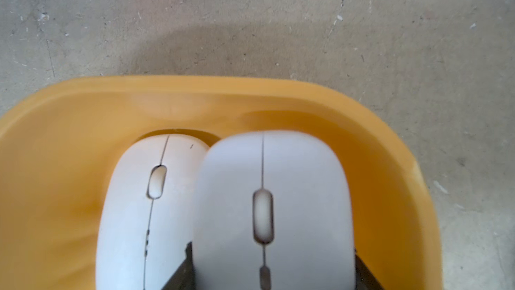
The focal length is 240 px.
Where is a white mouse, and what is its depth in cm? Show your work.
Pixel: (274, 242)
Endpoints: (193, 238), (353, 238)
Size in the image = 353 − 193 = 160 px
True size ≈ 5.1 cm
Distance = focal length × true size ÷ size in the image = 240 × 5.1 ÷ 160 = 7.7 cm
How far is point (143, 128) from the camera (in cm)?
12.2
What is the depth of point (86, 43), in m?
0.157
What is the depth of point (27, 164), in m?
0.094
